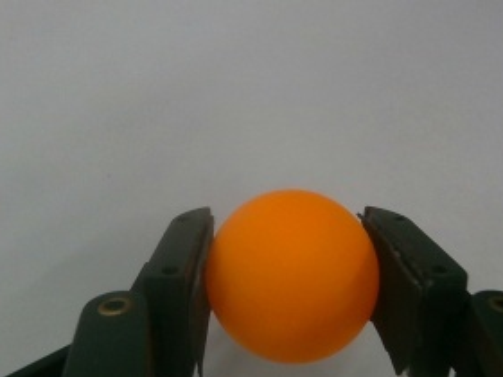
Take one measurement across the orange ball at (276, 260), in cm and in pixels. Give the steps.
Real size ≈ 3.3 cm
Endpoints: (231, 215), (353, 337)
Size in the image = √((353 − 231)² + (337 − 215)²) = 173 px
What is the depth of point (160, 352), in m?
0.07
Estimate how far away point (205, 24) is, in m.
0.21
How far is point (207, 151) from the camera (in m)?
0.17
